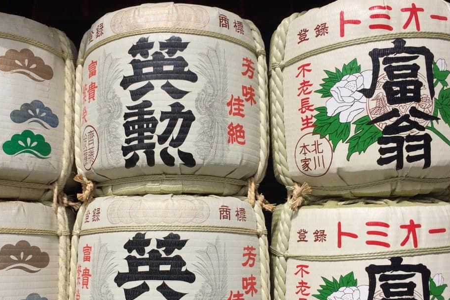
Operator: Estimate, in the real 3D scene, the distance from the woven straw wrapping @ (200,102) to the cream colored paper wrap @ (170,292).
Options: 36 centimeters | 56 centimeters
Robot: 56 centimeters
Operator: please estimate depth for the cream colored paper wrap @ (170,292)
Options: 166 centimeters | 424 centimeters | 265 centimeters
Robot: 166 centimeters
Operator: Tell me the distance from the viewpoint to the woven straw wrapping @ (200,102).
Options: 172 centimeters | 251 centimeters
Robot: 172 centimeters
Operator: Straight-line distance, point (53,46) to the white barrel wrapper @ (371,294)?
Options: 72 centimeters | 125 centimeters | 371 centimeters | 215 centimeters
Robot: 125 centimeters
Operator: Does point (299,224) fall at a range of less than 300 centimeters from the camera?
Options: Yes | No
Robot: Yes
